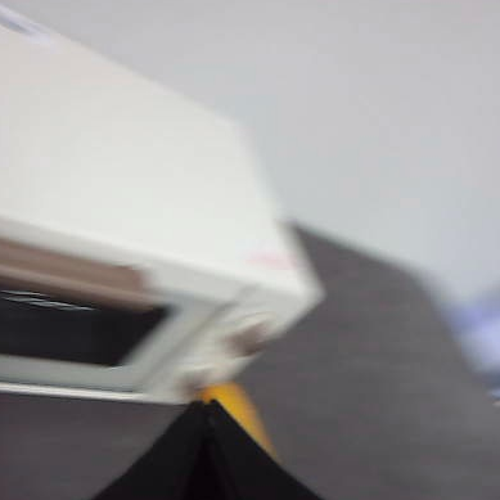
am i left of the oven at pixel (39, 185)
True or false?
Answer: False.
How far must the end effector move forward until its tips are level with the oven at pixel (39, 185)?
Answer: 222 mm.
